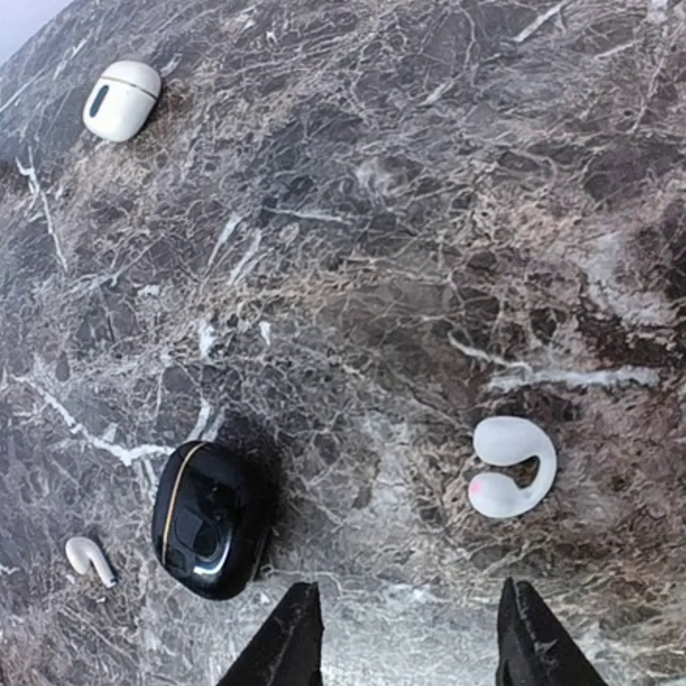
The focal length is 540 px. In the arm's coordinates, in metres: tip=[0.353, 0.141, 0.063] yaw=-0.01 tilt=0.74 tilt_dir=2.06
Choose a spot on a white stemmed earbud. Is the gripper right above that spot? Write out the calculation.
White stemmed earbud: pixel (84, 552)
Spot straight below the gripper: (486, 554)
Error right in the picture ≈ -0.187 m
Error up in the picture ≈ -0.027 m
Picture right, in the arm's axes = (cos(yaw), sin(yaw)) = (cos(-0.01), sin(-0.01)) = (1.000, -0.010)
Picture up, in the arm's axes = (-sin(yaw), cos(yaw)) = (0.010, 1.000)
Move = error right · picture right + error up · picture up = -0.187 · (1.000, -0.010) + (-0.027) · (0.010, 1.000) = (-0.187, -0.025) m
Goal = tip + move = (0.353, 0.141) + (-0.187, -0.025) = (0.166, 0.116) m
Distance to move = √((-0.187)² + (-0.025)²) = 0.189 m
Lined up (within 0.02 m)? 0.189 ≥ 0.02, so no
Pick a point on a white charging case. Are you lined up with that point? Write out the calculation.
White charging case: pixel (127, 92)
Spot straight below the gripper: (486, 554)
Error right in the picture ≈ -0.168 m
Error up in the picture ≈ 0.197 m
Picture right, in the arm's axes = (cos(yaw), sin(yaw)) = (cos(-0.01), sin(-0.01)) = (1.000, -0.010)
Picture up, in the arm's axes = (-sin(yaw), cos(yaw)) = (0.010, 1.000)
Move = error right · picture right + error up · picture up = -0.168 · (1.000, -0.010) + 0.197 · (0.010, 1.000) = (-0.166, 0.199) m
Goal = tip + move = (0.353, 0.141) + (-0.166, 0.199) = (0.187, 0.340) m
Distance to move = √((-0.166)² + 0.199²) = 0.259 m
Lined up (within 0.02 m)? 0.259 ≥ 0.02, so no
